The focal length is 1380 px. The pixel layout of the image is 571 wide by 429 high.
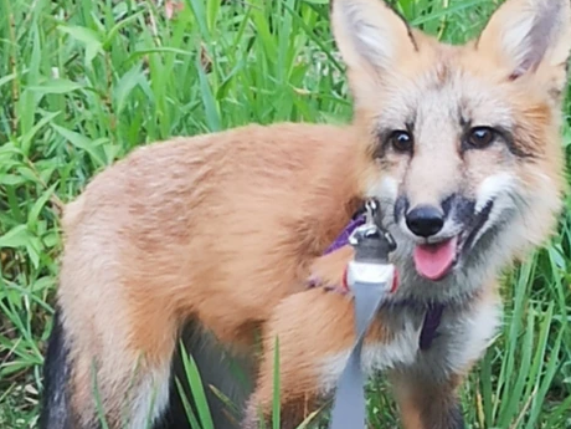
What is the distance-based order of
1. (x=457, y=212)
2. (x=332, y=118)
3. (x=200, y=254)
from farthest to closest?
(x=332, y=118) > (x=200, y=254) > (x=457, y=212)

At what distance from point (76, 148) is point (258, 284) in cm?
135

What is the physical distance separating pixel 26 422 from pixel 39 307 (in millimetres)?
396

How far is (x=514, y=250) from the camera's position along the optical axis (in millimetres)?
3359

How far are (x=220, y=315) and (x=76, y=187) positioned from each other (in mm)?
1174

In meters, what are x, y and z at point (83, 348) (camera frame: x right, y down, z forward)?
(-0.53, 0.35, 3.67)

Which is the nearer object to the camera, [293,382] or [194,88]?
[293,382]

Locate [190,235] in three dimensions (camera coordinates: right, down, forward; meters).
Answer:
(-0.25, 0.06, 3.69)

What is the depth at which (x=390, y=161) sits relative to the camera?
317cm

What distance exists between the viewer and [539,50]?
10.9 feet

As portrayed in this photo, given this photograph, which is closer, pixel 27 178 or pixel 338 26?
pixel 338 26

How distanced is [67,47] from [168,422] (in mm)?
1640

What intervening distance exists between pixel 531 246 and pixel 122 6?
2.46 m

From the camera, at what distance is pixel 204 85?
14.7ft

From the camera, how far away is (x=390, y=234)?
316cm

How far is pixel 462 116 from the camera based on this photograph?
3.17m

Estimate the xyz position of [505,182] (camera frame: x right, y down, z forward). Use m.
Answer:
(0.51, -0.07, 3.19)

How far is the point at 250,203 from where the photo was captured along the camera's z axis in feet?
11.8

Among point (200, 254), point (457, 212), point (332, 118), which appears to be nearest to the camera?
point (457, 212)

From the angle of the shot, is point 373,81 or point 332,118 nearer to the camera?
point 373,81

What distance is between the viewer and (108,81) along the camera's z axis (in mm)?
4734

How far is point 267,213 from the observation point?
140 inches

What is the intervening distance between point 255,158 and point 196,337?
52 centimetres
